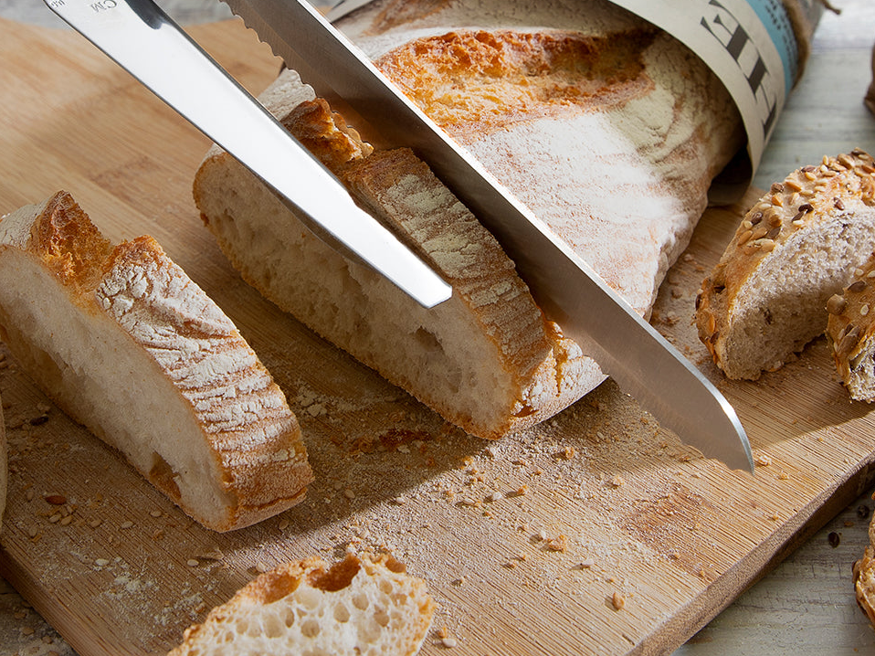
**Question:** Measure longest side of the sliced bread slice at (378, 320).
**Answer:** about 4.9 in

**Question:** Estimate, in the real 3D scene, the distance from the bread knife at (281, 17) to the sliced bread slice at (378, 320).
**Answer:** about 3.7 in

